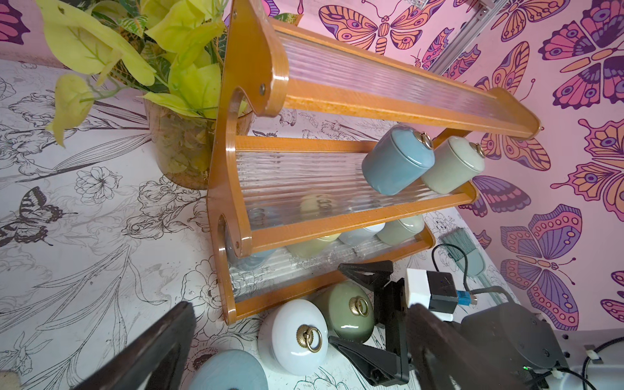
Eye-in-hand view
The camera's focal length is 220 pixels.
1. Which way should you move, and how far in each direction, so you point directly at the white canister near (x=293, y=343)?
0.009 metres left / 0.170 metres down
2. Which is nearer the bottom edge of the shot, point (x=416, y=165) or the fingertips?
the fingertips
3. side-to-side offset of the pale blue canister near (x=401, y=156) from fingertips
0.132 metres right
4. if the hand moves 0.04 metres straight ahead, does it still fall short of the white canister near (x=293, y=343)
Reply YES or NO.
YES
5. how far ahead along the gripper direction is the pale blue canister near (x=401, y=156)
around 0.214 metres
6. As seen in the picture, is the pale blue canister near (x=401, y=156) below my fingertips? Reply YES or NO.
NO
